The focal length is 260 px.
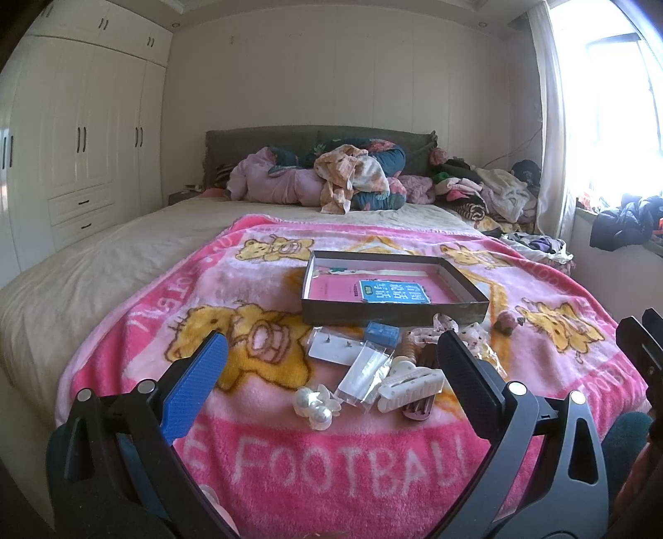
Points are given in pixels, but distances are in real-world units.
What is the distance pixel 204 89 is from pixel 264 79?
69.8cm

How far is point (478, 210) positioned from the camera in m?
1.57

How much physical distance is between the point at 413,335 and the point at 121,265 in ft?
2.46

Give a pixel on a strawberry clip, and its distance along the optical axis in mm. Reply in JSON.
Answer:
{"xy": [506, 324], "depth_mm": 325}

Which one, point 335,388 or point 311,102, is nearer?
point 335,388

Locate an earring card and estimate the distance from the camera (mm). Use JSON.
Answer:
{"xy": [336, 346], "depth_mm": 299}

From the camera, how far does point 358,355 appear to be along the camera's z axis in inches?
10.91

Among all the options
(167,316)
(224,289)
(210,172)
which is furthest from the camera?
(210,172)

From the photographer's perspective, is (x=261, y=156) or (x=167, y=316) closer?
(x=167, y=316)

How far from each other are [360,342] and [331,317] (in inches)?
2.55

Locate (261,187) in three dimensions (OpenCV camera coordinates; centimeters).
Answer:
(-43.7, -48.1, 151.4)

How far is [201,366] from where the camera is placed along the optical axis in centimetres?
8.2

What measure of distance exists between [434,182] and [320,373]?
1941mm

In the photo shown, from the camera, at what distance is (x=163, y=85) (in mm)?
1932

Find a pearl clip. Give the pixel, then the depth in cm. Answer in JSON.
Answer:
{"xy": [313, 409], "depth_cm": 20.5}

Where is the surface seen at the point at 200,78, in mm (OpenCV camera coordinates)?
(-1422, -2015, 1958)

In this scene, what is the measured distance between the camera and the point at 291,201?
1.44 meters

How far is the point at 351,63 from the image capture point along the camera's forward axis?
1.91m

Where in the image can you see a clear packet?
(365,373)

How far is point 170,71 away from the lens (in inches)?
74.38

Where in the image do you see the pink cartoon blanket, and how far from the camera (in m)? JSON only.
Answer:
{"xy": [332, 460], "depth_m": 0.176}

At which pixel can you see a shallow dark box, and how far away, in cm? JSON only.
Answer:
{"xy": [390, 316], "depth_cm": 35.3}

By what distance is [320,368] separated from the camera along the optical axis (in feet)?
0.91
